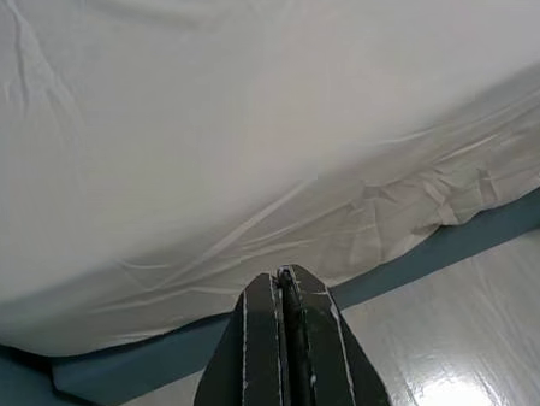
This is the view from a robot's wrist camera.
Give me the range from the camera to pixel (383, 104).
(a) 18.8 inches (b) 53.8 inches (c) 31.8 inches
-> a
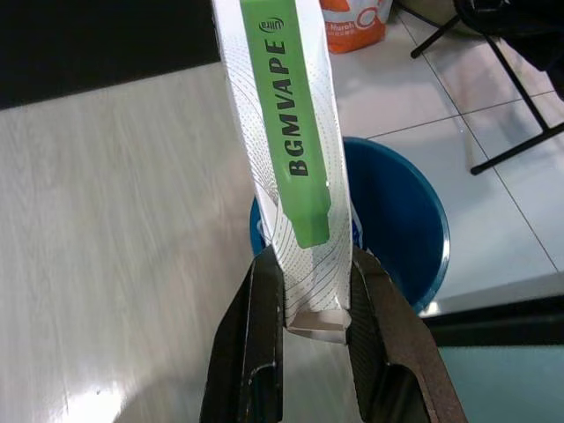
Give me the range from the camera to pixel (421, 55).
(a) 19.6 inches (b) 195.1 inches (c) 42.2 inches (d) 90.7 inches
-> c
